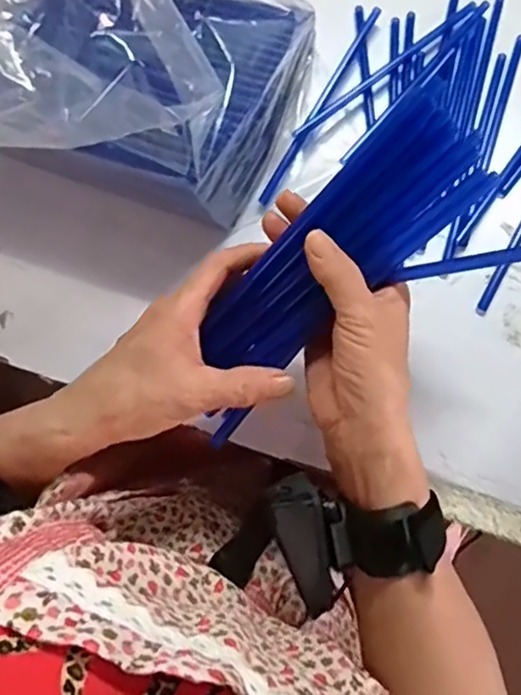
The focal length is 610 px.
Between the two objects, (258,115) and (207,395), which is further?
(258,115)

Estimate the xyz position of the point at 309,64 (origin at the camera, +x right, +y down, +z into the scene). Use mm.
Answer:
(44, -256, 517)

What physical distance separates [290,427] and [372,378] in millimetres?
166

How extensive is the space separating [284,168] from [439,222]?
0.664 feet

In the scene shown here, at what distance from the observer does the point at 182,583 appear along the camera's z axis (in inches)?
13.71

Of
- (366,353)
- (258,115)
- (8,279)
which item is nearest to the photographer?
(366,353)

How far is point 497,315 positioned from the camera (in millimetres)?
457

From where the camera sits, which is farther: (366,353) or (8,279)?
(8,279)

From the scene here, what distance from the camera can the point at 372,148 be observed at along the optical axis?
0.320 meters

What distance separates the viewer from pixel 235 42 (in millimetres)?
426

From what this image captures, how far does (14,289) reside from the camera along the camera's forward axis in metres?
0.512

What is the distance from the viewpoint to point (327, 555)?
0.354m

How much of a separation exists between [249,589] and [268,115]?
342mm

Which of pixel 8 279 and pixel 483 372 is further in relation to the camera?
pixel 8 279

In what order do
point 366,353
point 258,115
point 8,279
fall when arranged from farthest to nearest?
point 8,279 > point 258,115 > point 366,353

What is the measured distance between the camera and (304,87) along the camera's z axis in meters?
0.516

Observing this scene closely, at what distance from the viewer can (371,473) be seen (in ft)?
1.100

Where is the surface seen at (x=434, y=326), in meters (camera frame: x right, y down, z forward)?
(0.139, -0.018, 0.470)

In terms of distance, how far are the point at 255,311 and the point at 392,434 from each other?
0.103 metres

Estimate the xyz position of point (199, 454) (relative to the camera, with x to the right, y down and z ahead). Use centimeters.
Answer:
(-5.3, 9.6, 60.4)

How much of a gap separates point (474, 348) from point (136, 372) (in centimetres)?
26.1

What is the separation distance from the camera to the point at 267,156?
19.59 inches

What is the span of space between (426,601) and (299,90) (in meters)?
0.404
